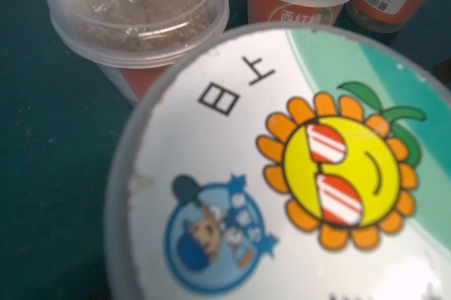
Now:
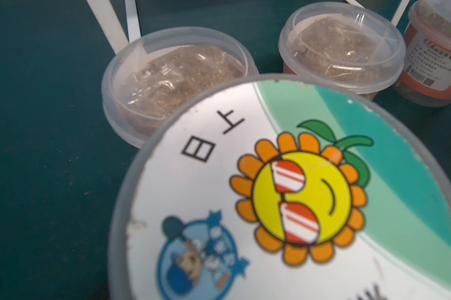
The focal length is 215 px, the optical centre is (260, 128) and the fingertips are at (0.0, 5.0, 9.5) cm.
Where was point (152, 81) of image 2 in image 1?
out of view
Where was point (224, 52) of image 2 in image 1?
out of view
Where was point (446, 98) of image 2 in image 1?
[398, 22]
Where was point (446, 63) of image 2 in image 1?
out of view
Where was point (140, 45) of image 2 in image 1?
out of view
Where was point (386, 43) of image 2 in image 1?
out of view
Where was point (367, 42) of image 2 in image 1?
out of view
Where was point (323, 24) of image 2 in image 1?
out of view
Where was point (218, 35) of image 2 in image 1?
out of view
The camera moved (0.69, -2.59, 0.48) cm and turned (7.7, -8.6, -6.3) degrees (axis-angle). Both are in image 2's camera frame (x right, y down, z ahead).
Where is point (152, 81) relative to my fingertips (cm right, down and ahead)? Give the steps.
Match in image 1: out of view, so can't triangulate
Depth by eye ~ 10.5 cm
Right of the camera = (x - centre x) * depth / focal length = (152 - 260) * 10.5 / 215 = -5.3 cm
Down from the camera = (y - centre y) * depth / focal length = (81 - 128) * 10.5 / 215 = -2.3 cm
From the fingertips = (right, down, depth) - fingertips = (-5.3, -2.3, 10.5) - (0.0, 5.0, 9.5) = (-5.3, -7.3, 1.0) cm
Would closing now pinch that exact spot? no
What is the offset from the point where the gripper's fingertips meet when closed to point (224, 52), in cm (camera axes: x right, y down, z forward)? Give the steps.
Match in image 1: out of view, so can't triangulate
Depth by eye ~ 12.0 cm
Right of the camera ~ -2.0 cm
Down from the camera ~ -4.0 cm
From the fingertips = (right, down, depth) - fingertips = (-2.0, -4.0, 12.0) - (0.0, 5.0, 9.5) = (-2.0, -9.0, 2.5) cm
Would closing now pinch that exact spot? no
